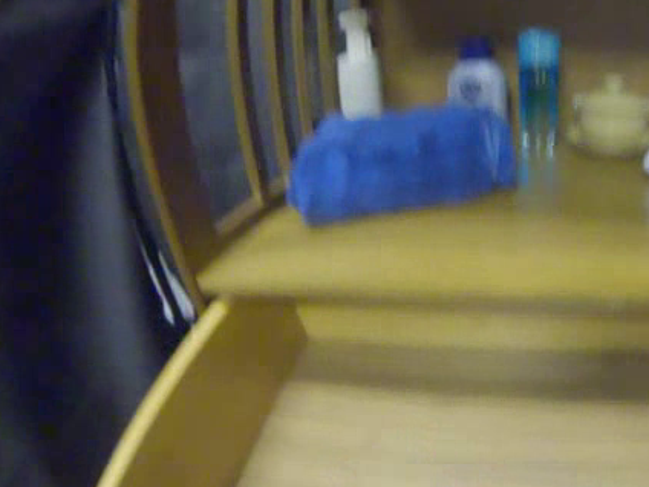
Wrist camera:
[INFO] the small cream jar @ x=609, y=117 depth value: 39 centimeters
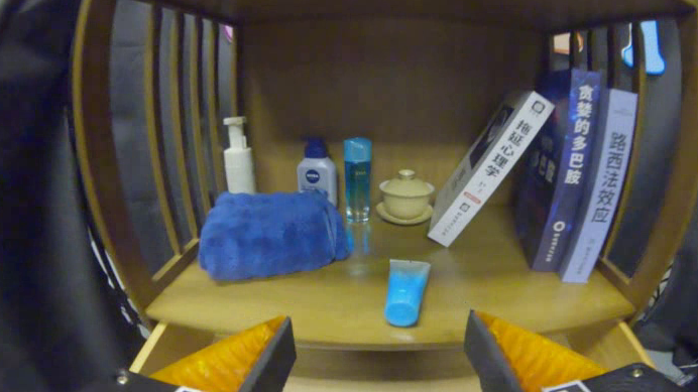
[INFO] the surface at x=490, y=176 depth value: 37 centimeters
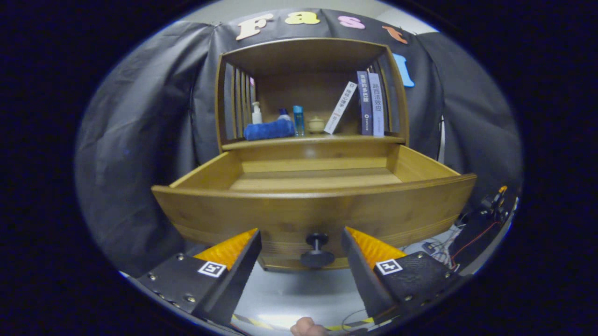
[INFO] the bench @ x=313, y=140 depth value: 38 centimeters
